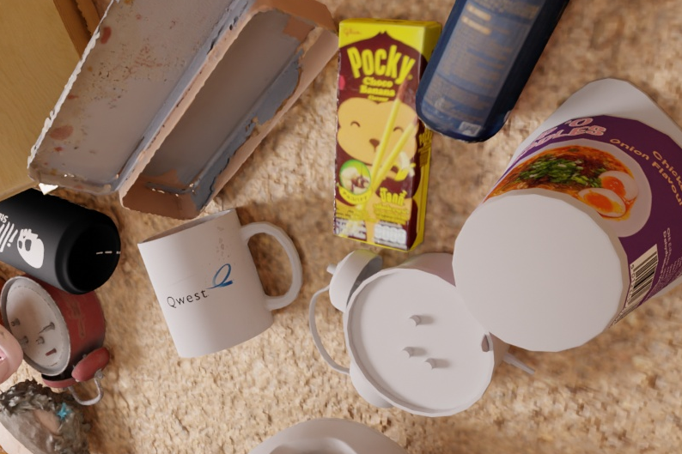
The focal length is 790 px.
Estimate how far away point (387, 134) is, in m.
0.514
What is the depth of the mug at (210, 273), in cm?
63.1
